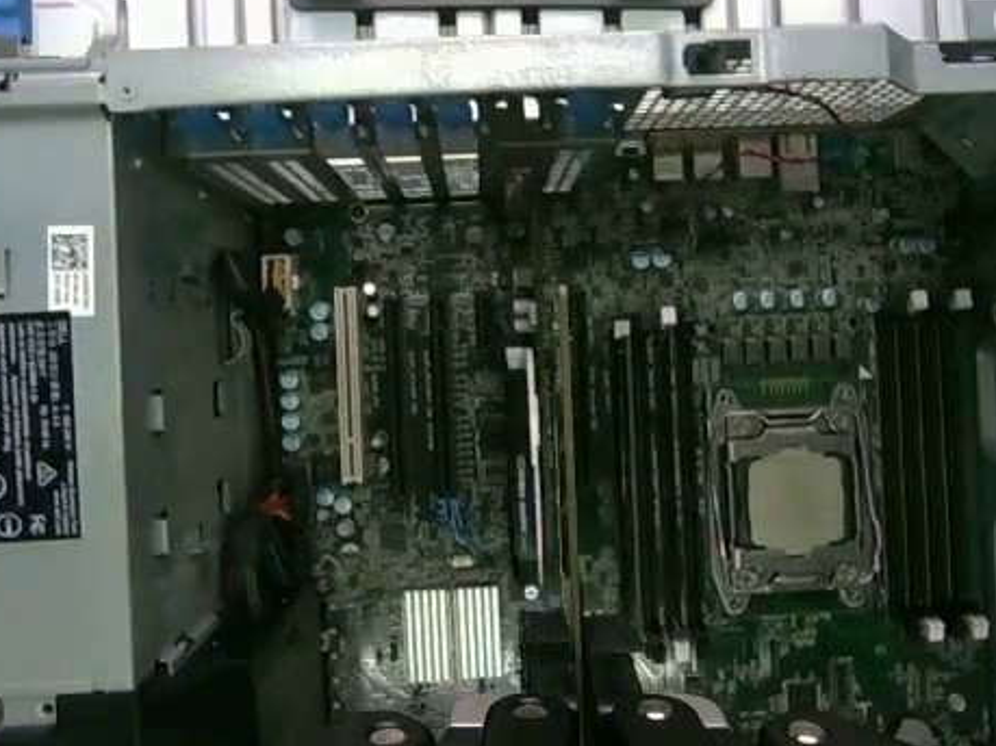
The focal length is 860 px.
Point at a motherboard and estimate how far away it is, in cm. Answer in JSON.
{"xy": [691, 365], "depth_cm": 39.2}
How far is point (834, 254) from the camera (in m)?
0.399
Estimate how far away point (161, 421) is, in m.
0.265
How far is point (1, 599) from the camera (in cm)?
23.8
